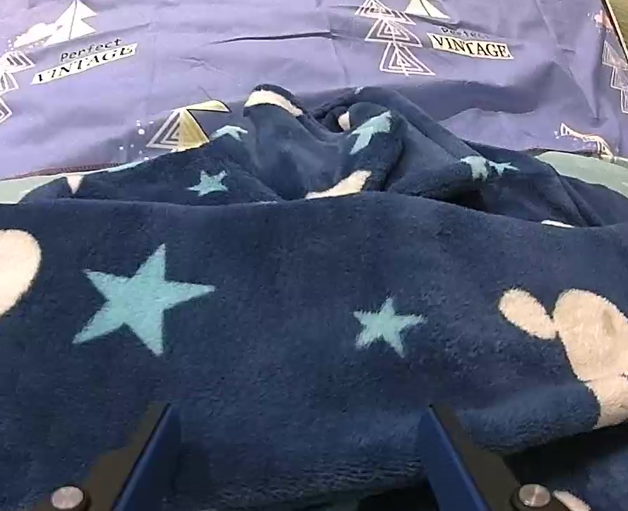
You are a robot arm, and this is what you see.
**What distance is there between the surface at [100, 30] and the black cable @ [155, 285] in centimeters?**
No black cable visible

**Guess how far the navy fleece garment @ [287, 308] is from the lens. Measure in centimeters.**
15.7 cm

